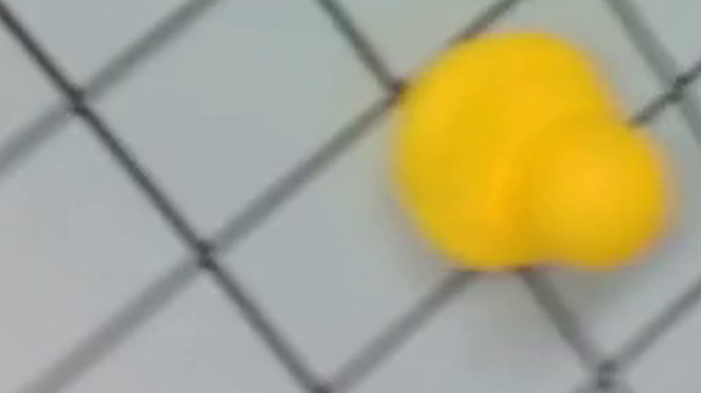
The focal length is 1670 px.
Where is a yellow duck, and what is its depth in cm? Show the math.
Location: (519, 161)
Opposite edges: (394, 154), (654, 148)
Apparent size = √((654 − 394)² + (154 − 148)²) = 260 px
Actual size ≈ 6.2 cm
Distance from the camera = focal length × actual size / apparent size = 1670 × 6.2 / 260 = 39.8 cm
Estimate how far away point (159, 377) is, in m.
0.39
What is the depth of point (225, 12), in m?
0.39
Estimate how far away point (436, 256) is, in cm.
41.3
